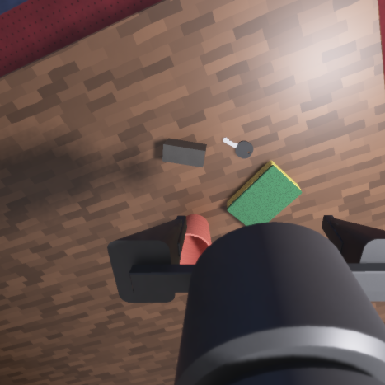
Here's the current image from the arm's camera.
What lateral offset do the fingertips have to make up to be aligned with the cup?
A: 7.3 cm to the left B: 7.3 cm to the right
A: 7.3 cm to the left
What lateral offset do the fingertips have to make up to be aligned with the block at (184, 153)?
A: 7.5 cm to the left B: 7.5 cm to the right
A: 7.5 cm to the left
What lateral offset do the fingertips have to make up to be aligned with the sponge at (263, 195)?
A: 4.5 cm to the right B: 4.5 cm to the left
A: 4.5 cm to the right
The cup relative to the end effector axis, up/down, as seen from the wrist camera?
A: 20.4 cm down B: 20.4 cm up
A: 20.4 cm down
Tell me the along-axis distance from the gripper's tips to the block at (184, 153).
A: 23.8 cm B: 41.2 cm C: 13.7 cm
A: 23.8 cm
